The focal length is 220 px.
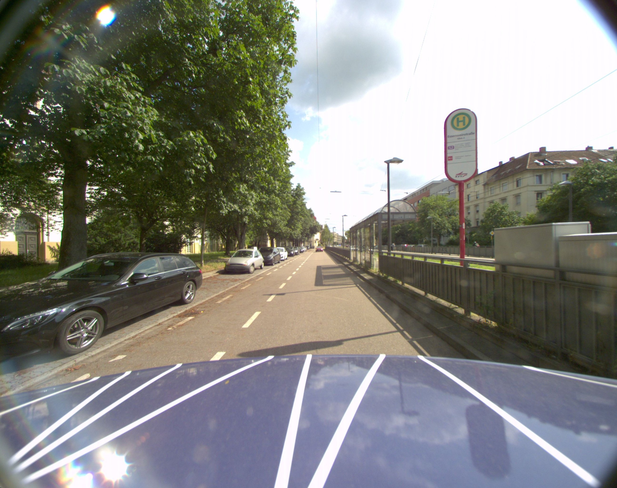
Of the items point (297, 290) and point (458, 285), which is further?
point (297, 290)

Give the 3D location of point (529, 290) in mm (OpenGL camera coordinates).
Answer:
(2620, -522, -2581)

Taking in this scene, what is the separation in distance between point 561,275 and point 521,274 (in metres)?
0.43

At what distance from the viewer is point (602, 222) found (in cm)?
1948

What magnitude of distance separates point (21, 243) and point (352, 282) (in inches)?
1174

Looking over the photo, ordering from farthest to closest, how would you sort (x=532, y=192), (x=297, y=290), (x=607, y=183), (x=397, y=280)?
(x=532, y=192), (x=607, y=183), (x=297, y=290), (x=397, y=280)

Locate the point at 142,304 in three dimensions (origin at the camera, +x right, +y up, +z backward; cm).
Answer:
(-342, -118, -443)

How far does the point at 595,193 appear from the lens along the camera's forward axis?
758 inches

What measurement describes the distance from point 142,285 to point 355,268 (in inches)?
447

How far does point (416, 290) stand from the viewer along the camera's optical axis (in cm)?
558

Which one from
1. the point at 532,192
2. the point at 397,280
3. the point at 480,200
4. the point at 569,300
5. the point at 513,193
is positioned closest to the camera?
the point at 569,300

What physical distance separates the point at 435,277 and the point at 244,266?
993 centimetres

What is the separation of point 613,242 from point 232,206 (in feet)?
111

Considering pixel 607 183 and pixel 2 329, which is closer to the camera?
pixel 2 329

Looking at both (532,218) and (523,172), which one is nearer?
(532,218)

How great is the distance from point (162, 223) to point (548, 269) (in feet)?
67.3

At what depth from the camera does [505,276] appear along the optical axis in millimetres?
2894

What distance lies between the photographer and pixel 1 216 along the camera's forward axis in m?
15.2

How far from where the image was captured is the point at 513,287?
2732mm

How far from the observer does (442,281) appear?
4.33 meters

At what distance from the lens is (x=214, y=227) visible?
2589 cm

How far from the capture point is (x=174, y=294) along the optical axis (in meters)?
5.59

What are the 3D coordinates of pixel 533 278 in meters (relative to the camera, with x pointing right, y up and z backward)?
(2.61, -0.37, -2.53)
